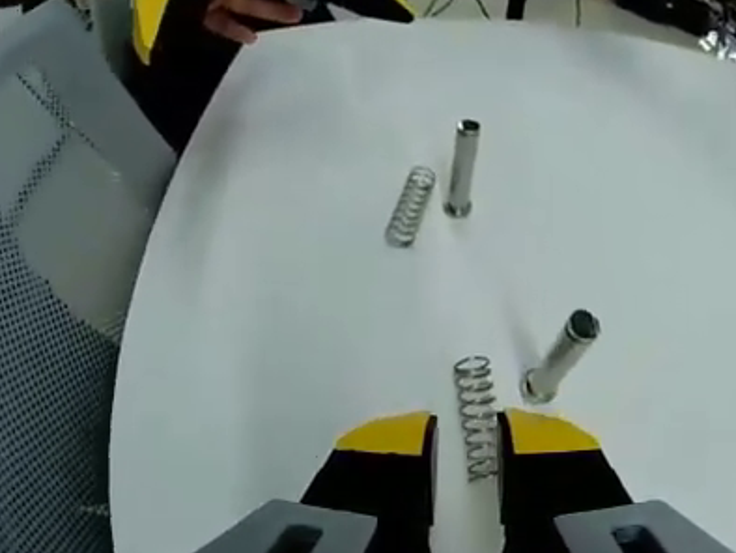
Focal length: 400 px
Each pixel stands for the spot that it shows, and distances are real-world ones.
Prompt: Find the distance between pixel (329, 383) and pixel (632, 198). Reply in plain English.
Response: From pixel (329, 383) to pixel (632, 198) it is 8.7 inches.

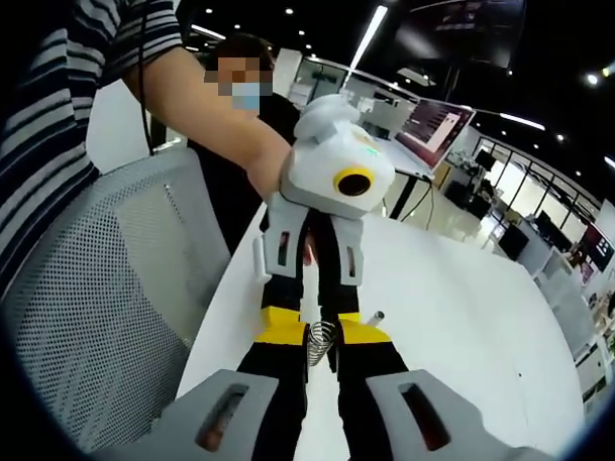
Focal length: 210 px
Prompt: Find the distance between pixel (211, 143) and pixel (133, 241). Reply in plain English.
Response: From pixel (211, 143) to pixel (133, 241) it is 5.2 inches.

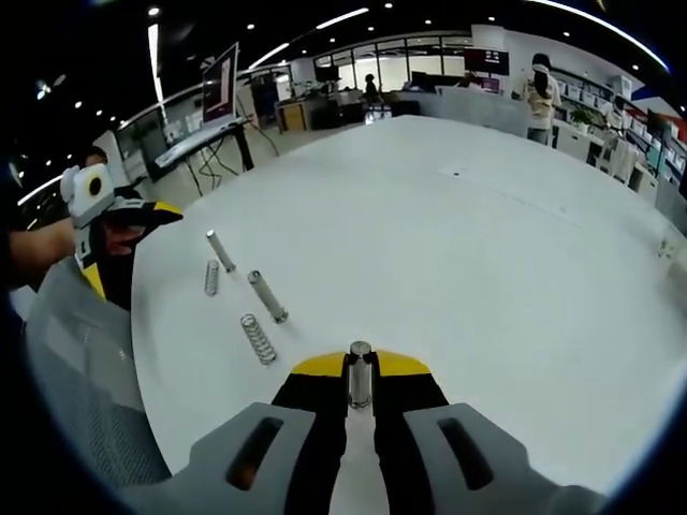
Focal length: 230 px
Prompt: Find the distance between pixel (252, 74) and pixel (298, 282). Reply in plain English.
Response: From pixel (252, 74) to pixel (298, 282) it is 234.4 inches.

